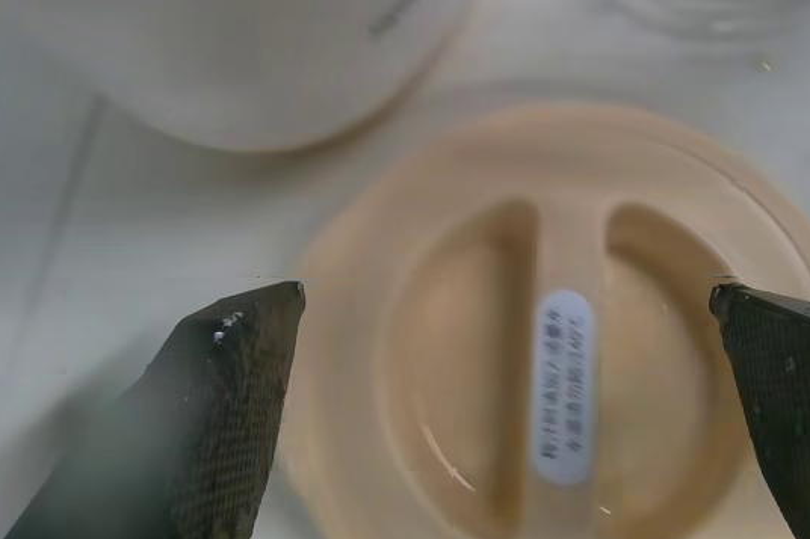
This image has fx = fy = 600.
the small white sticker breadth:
1.2 cm
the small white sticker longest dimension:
4.0 cm
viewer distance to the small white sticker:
12.3 cm
